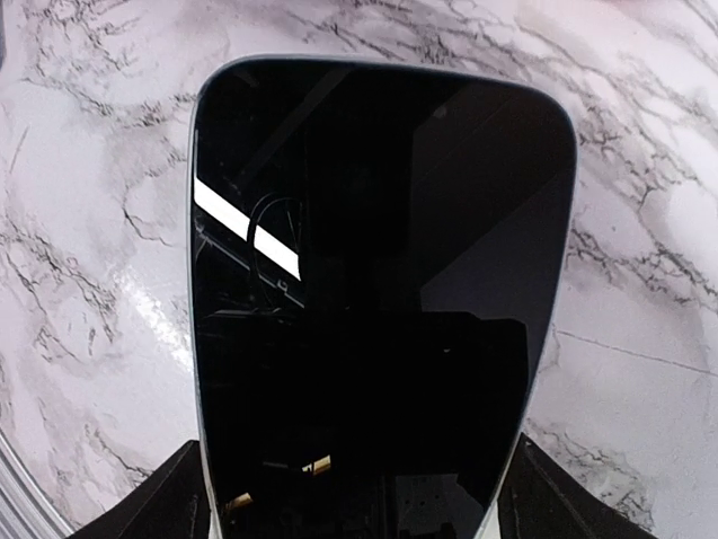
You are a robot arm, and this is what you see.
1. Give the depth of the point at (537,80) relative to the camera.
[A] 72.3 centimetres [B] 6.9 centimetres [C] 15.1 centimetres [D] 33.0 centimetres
C
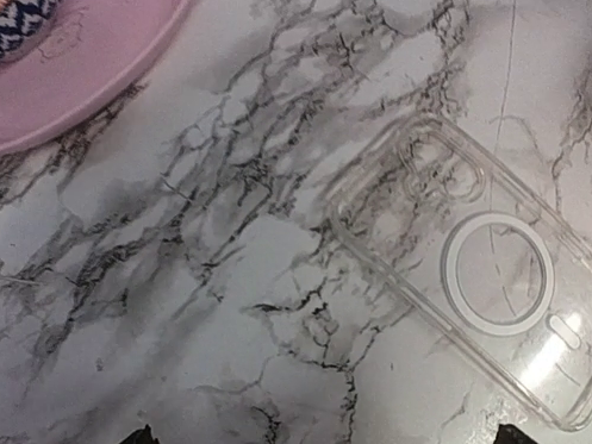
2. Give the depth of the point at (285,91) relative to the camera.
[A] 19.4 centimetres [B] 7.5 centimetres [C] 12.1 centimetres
A
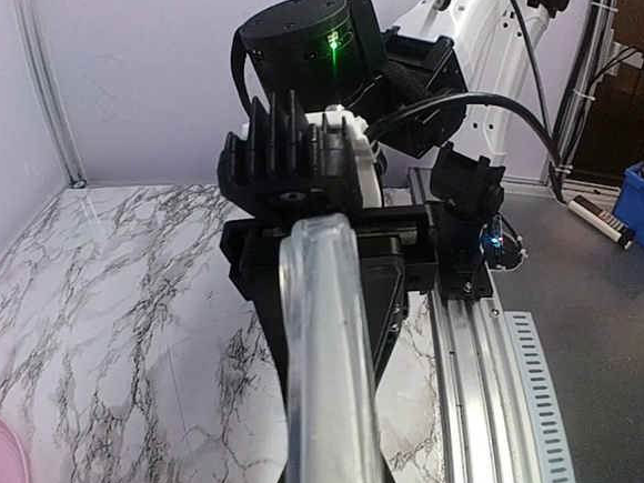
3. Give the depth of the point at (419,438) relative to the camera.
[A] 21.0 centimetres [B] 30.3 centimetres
B
